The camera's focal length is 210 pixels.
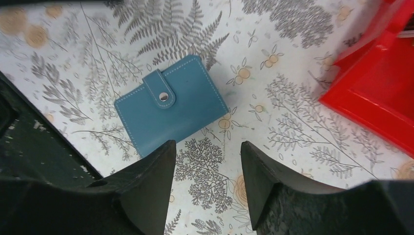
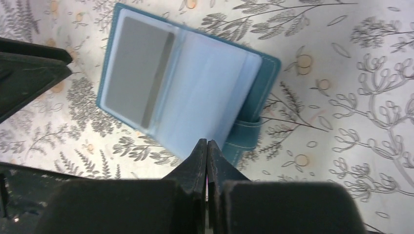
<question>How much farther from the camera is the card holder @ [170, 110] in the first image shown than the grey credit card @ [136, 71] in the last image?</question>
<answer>3.4 centimetres.</answer>
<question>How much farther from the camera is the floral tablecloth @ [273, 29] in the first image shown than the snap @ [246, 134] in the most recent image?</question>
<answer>8.6 centimetres.</answer>
